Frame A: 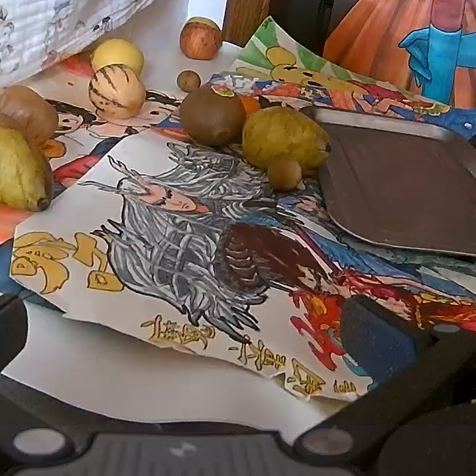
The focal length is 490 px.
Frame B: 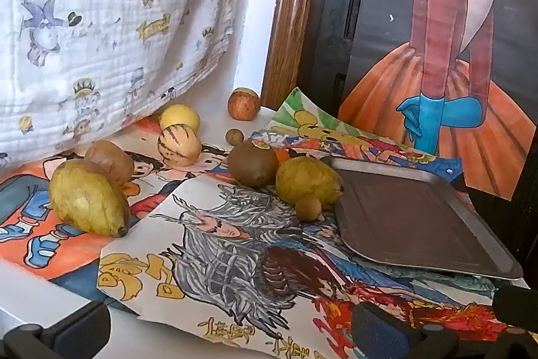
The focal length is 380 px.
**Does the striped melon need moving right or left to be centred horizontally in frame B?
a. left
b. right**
b.

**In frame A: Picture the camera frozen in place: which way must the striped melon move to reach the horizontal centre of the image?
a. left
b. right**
b.

